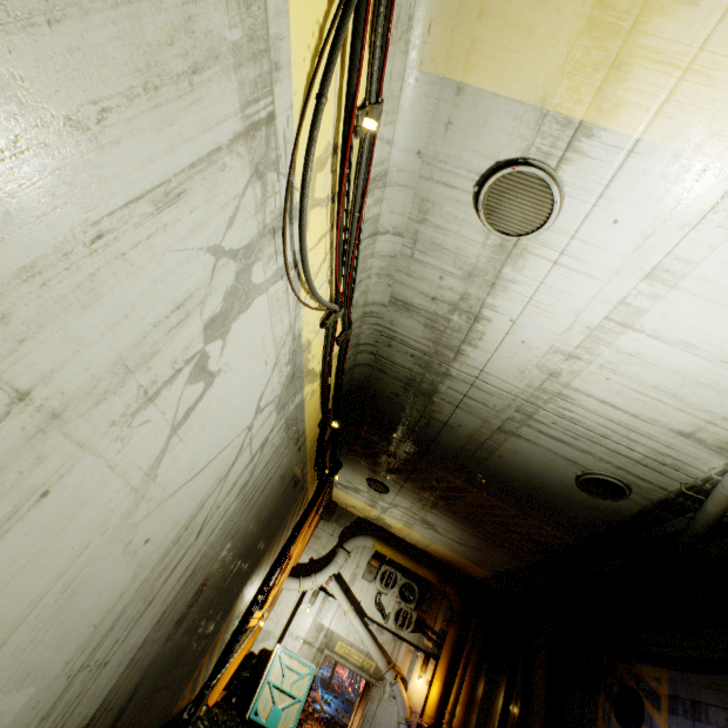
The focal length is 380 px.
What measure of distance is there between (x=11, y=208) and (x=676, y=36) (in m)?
3.98

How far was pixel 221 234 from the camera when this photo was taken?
7.26 feet

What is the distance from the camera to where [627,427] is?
544cm

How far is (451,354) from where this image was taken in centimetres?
598

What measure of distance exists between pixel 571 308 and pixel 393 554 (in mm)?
13357

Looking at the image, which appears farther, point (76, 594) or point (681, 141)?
point (681, 141)

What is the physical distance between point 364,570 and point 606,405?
42.2 ft

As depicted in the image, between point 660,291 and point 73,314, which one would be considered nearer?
point 73,314

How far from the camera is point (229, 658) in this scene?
31.1 ft

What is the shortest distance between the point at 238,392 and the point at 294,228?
1.50 metres

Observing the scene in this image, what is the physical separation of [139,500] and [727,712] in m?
9.62

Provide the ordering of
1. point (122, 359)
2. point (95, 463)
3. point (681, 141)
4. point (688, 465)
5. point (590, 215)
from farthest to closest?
point (688, 465), point (590, 215), point (681, 141), point (95, 463), point (122, 359)

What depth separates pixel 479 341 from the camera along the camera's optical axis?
5507 mm

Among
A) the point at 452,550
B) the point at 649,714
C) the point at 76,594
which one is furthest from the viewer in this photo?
the point at 452,550

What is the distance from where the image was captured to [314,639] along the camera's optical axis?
13557 mm

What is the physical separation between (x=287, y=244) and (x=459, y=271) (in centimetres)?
258

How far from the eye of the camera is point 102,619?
9.59ft

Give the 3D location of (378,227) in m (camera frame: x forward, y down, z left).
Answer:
(4.66, -1.70, -0.18)

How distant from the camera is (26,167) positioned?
1208 mm

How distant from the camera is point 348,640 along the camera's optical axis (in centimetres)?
1356

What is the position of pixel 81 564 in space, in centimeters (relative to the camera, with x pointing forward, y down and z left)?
(238, 127, 179)

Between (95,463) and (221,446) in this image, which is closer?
(95,463)

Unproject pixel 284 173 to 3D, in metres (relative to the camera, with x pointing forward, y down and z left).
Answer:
(2.53, -1.29, 0.54)
